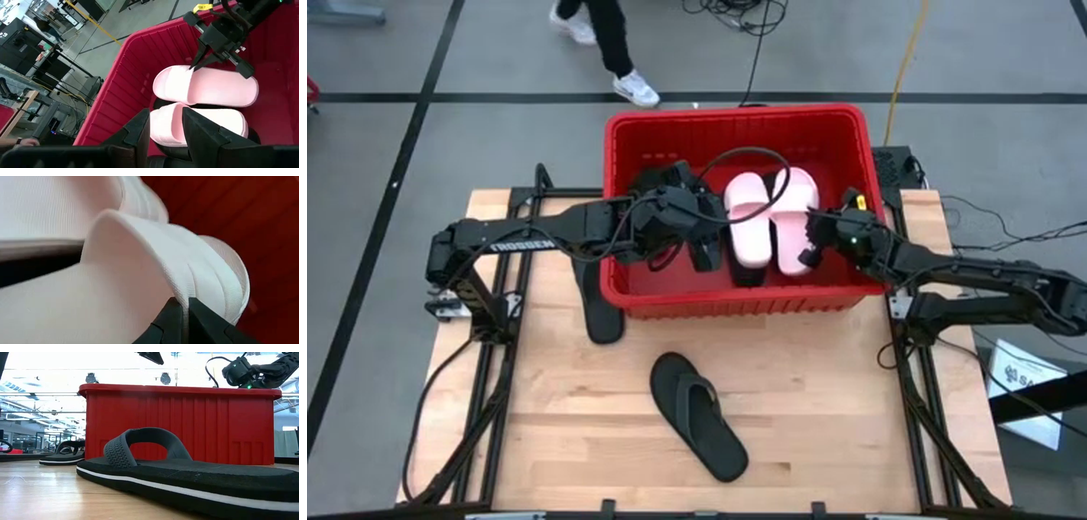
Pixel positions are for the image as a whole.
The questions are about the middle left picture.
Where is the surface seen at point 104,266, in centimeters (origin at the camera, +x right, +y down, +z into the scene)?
(-3.1, 0.5, 15.0)

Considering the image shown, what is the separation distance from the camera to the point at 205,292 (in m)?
0.113

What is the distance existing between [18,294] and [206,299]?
11.1 centimetres

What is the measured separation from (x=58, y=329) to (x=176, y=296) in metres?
0.077

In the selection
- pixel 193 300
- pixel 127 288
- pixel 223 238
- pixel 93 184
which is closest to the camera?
pixel 193 300

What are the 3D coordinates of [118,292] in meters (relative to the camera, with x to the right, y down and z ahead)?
(-0.021, 0.022, 0.142)

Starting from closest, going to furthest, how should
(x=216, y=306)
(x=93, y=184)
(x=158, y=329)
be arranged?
1. (x=158, y=329)
2. (x=216, y=306)
3. (x=93, y=184)

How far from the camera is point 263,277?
262 mm

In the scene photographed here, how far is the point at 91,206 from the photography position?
176 mm

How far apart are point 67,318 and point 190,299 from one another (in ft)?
0.259

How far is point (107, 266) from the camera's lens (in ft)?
0.490

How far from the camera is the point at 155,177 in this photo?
1.114 ft

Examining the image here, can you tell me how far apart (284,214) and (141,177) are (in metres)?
0.225

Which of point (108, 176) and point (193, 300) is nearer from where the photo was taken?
point (193, 300)

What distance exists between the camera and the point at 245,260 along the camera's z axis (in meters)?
0.274

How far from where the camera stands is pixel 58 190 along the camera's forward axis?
6.82 inches

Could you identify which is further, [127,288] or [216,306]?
[127,288]

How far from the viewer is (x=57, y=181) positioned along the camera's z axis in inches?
7.00

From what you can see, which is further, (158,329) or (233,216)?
(233,216)

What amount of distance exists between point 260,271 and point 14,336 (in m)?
0.263

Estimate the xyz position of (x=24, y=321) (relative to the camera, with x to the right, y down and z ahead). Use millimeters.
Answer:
(-72, 35, 123)

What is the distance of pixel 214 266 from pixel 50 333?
105mm

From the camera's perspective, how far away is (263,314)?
0.267m
